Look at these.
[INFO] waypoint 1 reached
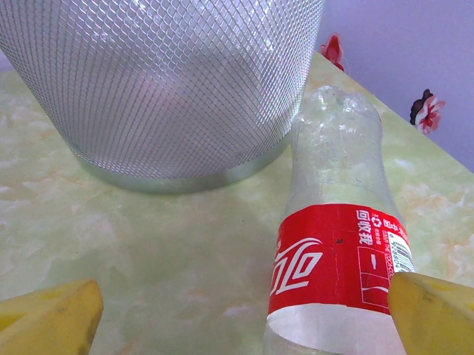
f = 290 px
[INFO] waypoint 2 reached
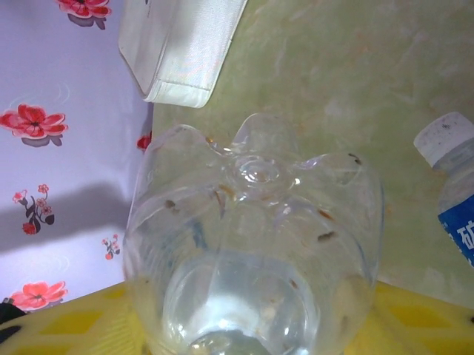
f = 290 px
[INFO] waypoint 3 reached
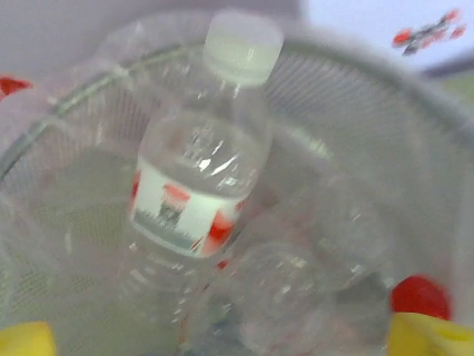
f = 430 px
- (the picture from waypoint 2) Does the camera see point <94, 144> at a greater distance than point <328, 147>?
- yes
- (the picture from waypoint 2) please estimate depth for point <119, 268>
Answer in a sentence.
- The camera is 77.3 cm from point <119, 268>.
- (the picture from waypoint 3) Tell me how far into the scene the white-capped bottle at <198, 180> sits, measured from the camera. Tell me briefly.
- Around 20.7 cm.
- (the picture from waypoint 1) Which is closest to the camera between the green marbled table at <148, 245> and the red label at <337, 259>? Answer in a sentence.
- It's the red label.
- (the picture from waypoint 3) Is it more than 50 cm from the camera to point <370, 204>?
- no
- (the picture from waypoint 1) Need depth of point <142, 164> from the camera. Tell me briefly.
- About 18.9 cm.
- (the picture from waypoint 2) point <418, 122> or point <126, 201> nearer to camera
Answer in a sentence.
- Point <418, 122> sits closer.
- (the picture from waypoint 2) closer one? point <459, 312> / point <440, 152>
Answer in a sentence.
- The closer one is point <459, 312>.
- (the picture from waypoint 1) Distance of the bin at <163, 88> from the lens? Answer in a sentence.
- The bin at <163, 88> sits about 14.5 cm away.
